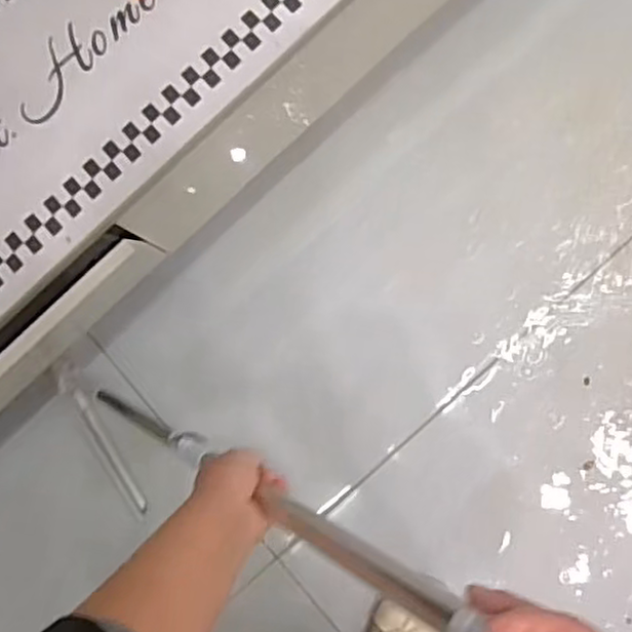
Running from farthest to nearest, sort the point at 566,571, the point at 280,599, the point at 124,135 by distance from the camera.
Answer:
the point at 280,599 > the point at 566,571 > the point at 124,135

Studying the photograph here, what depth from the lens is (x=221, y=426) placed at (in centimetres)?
115.0

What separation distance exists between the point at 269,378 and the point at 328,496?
210 millimetres

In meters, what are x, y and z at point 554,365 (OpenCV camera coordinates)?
(0.370, 0.078, 1.082)

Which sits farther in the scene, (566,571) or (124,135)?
(566,571)

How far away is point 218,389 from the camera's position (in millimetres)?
1155

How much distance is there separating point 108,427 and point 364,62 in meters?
0.68

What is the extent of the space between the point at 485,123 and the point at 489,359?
37.6cm

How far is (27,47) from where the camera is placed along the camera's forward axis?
802mm

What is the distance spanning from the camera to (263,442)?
44.67 inches

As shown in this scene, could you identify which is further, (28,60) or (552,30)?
(552,30)

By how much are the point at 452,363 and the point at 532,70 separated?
48.3cm

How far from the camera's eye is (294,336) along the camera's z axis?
113.6 centimetres

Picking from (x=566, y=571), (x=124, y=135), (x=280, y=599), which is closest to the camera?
(x=124, y=135)

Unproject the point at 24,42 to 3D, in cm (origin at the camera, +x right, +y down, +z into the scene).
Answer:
(-32.3, -30.2, 80.5)

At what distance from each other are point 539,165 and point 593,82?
0.15m

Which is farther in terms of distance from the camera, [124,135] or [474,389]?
[474,389]

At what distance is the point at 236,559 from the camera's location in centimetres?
50.7

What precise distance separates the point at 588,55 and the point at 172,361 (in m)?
0.82

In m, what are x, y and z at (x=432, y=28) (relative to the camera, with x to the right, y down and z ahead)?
(0.184, -0.450, 1.121)

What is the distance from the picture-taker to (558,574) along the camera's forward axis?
1.05 m

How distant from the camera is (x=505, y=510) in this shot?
3.519ft

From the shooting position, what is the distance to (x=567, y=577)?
105.2cm
